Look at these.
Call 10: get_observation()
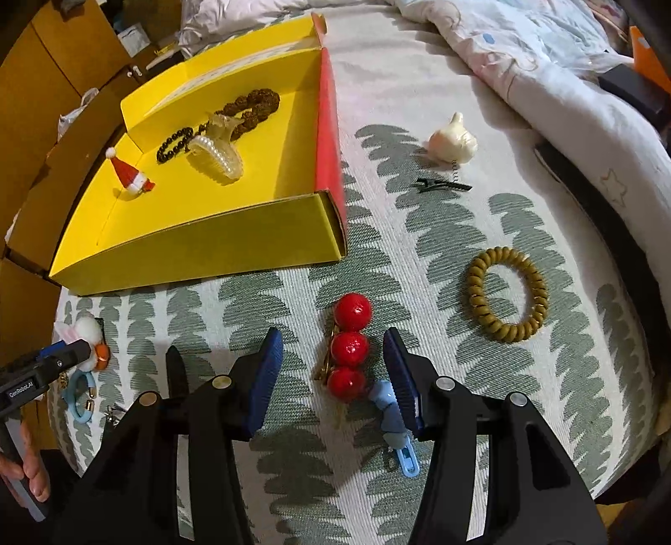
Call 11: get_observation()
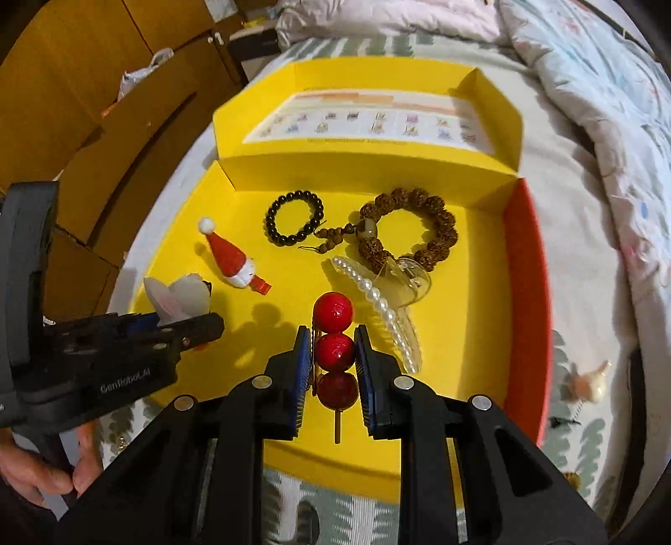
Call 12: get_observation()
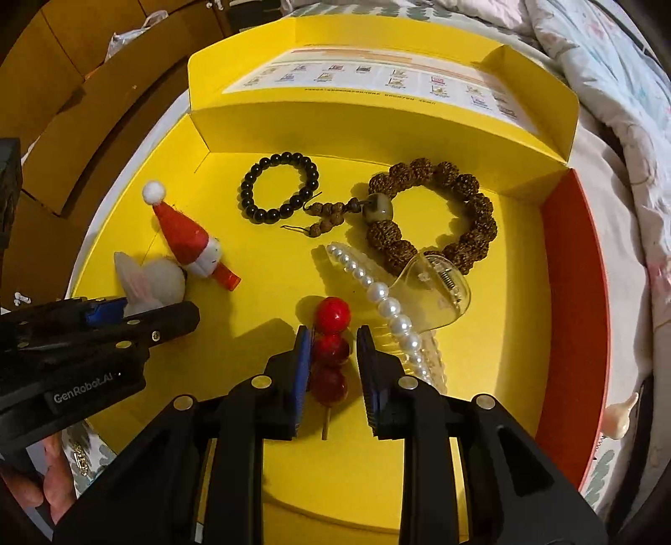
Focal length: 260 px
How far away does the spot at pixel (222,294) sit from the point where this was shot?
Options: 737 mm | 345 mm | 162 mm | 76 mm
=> 162 mm
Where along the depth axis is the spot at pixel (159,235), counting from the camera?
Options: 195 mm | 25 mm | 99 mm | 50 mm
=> 195 mm
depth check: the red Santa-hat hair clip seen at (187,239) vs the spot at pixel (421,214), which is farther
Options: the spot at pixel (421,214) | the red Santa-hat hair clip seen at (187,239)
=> the spot at pixel (421,214)
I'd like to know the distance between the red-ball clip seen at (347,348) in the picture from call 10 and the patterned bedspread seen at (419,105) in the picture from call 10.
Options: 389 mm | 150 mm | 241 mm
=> 241 mm
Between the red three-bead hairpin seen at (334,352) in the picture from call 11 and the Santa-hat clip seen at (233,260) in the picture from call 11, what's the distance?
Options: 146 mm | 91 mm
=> 146 mm
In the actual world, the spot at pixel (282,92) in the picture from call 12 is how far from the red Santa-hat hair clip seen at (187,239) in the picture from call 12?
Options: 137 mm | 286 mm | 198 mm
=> 137 mm
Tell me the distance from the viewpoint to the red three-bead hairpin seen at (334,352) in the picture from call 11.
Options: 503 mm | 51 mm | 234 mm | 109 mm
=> 109 mm
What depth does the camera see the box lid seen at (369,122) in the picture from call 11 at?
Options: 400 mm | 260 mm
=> 260 mm
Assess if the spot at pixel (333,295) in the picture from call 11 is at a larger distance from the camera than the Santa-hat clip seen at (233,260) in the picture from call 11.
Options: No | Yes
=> No
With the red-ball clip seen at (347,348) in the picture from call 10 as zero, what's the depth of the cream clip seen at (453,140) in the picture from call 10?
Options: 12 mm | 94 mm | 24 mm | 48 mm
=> 24 mm
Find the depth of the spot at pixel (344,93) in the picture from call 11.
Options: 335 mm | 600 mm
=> 335 mm
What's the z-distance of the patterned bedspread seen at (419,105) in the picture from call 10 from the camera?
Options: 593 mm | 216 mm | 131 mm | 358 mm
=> 216 mm
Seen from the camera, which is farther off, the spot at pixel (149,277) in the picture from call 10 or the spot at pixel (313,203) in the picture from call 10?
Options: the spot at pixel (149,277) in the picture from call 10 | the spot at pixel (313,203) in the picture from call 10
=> the spot at pixel (149,277) in the picture from call 10
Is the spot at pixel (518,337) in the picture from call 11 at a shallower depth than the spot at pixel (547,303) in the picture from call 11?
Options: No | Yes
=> No
